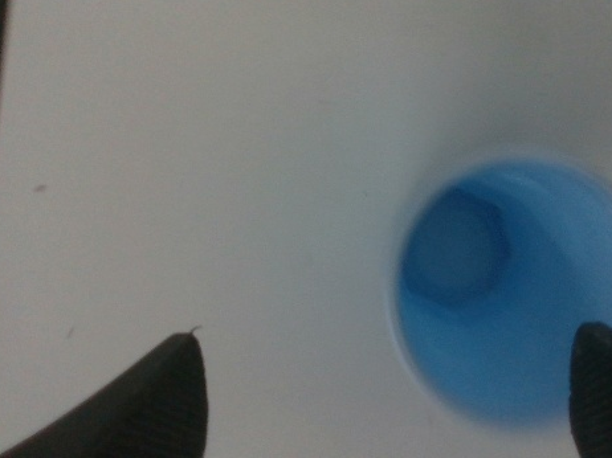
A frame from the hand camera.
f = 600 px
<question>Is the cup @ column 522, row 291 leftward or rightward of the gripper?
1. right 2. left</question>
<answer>1</answer>
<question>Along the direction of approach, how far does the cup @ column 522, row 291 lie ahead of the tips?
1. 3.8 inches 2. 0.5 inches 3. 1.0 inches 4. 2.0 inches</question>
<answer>1</answer>
